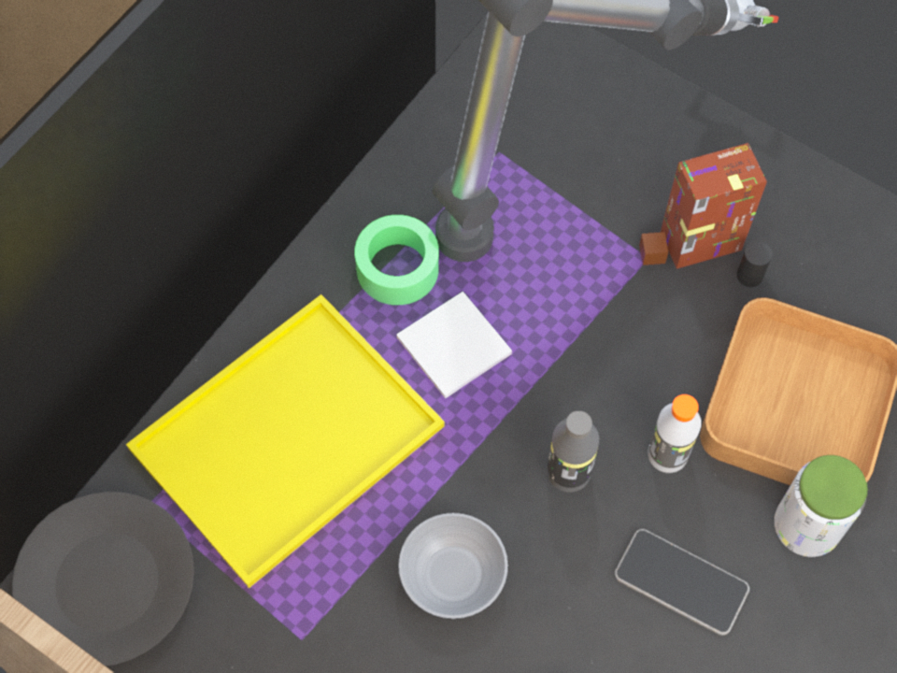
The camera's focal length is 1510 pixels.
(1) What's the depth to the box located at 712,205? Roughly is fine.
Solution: ~1.9 m.
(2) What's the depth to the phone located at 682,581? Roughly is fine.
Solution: ~1.8 m.
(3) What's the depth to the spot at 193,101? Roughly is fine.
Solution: ~1.9 m.
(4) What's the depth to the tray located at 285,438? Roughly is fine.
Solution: ~1.9 m.
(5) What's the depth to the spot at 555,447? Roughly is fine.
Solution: ~1.8 m.
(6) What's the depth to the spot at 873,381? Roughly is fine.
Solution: ~2.0 m.
